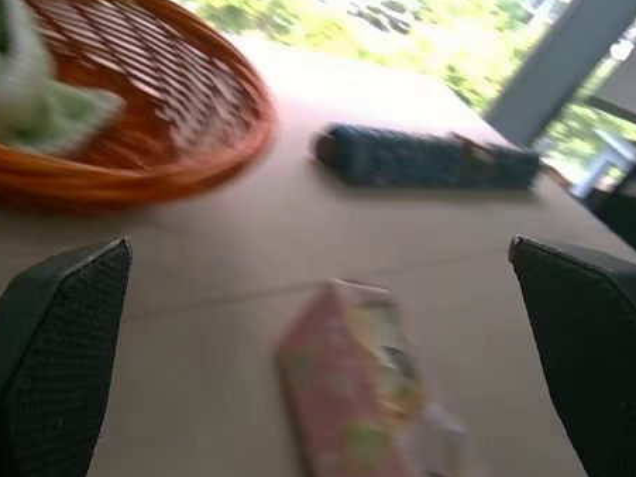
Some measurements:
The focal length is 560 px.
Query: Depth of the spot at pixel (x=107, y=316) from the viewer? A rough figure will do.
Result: 9 centimeters
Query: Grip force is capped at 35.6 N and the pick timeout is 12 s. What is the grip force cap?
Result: 35.6 N
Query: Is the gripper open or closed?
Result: Open
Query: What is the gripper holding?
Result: Nothing
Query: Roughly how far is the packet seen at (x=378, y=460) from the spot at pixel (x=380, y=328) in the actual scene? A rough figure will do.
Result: 7 centimeters
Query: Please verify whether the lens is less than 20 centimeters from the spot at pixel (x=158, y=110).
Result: no
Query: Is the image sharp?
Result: No, the objects on the table look blurry.
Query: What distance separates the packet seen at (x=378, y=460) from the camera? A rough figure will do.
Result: 23 centimeters
